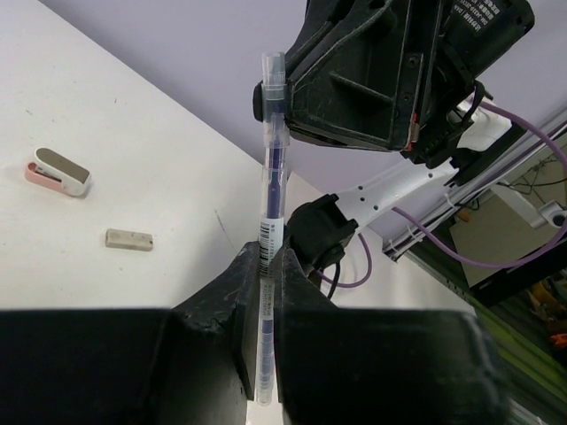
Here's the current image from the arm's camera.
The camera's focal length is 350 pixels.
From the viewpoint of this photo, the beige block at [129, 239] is 425 millimeters away.
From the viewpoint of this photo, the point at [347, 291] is 633 millimeters away.
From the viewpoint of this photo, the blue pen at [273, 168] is 123 millimeters away.
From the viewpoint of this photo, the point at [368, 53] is 173 millimeters away.
